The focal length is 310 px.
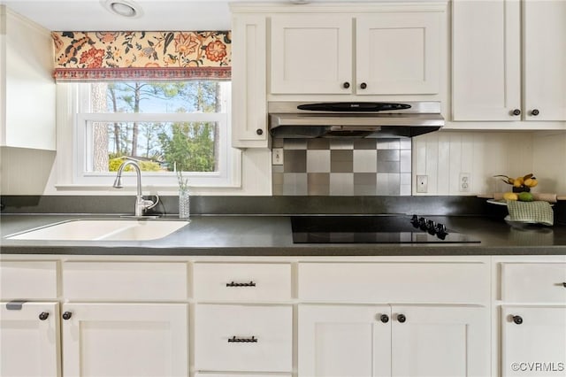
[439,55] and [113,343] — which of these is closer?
[113,343]

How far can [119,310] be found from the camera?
1.20m

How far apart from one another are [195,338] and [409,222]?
1183mm

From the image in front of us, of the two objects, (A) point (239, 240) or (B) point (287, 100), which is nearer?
(A) point (239, 240)

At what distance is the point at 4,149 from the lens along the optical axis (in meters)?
1.90

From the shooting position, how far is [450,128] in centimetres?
158

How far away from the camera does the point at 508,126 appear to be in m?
1.57

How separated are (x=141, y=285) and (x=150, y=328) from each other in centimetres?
17

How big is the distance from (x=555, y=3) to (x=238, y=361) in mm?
2202

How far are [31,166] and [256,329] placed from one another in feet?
5.78

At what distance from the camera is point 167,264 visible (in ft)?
3.95

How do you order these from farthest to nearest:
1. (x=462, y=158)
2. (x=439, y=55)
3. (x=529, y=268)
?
(x=462, y=158)
(x=439, y=55)
(x=529, y=268)

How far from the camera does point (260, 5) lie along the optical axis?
154 cm

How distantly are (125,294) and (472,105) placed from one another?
180 cm

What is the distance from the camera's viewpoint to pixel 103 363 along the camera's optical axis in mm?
1212

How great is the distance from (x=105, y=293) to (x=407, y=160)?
5.50 ft

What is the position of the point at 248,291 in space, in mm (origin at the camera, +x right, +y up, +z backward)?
(-132, -399, -1201)

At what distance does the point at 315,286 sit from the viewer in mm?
1197

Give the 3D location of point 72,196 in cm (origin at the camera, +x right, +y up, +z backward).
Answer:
(-130, -5, -192)

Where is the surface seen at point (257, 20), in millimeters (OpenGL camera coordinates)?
(-126, 836, -1549)

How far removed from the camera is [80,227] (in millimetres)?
1787

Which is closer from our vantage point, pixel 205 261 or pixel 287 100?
pixel 205 261

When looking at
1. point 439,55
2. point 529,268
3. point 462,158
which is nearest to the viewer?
point 529,268
